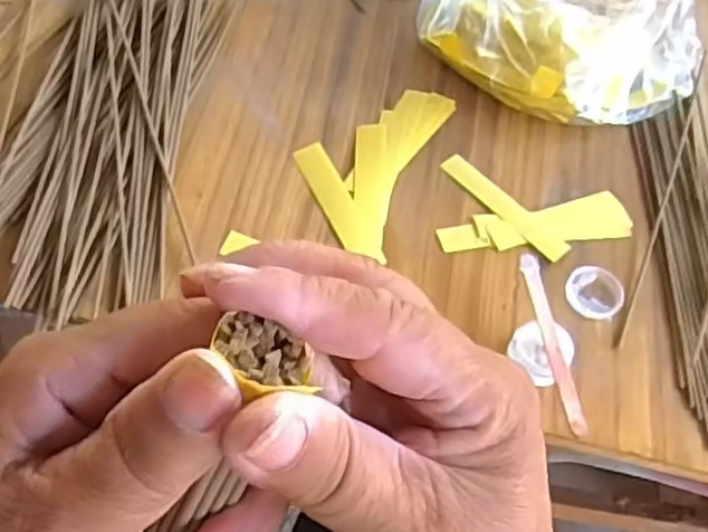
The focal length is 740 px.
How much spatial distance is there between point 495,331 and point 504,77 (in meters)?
0.214

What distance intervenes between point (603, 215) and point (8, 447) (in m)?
0.479

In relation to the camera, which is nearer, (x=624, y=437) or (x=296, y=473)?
(x=296, y=473)

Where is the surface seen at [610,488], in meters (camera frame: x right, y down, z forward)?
(0.218, 0.190, 0.649)

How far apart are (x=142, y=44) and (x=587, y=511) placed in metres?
0.549

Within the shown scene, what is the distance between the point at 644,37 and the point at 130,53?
0.400 metres

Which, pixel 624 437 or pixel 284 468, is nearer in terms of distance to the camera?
pixel 284 468

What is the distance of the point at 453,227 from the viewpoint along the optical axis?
532 millimetres

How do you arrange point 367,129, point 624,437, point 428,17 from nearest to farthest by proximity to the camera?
point 624,437
point 367,129
point 428,17

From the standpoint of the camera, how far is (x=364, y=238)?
1.687 ft

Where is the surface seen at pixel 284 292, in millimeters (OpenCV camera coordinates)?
(-15, 6, 160)

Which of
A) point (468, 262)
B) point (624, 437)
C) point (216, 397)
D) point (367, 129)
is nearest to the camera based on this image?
point (216, 397)

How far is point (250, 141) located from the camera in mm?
545

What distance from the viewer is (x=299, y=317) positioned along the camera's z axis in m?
0.160

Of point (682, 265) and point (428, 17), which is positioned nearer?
point (682, 265)

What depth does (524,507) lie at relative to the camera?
17.7 cm

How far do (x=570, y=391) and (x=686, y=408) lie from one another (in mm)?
90

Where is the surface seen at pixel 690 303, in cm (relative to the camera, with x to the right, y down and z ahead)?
(23.0, 2.5, 51.8)

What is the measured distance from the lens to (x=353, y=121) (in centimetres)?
57.3

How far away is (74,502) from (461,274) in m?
0.385

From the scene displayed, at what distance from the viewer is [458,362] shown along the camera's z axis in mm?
170

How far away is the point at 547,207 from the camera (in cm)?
55.2

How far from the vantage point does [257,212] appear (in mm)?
512
